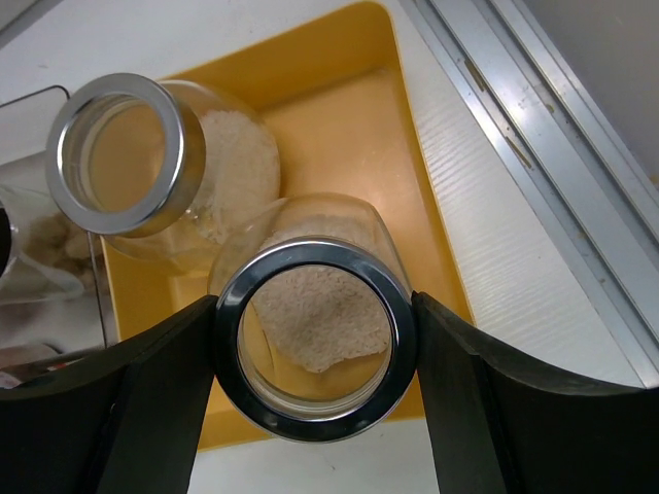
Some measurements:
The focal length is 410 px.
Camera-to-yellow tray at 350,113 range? 25.4 cm
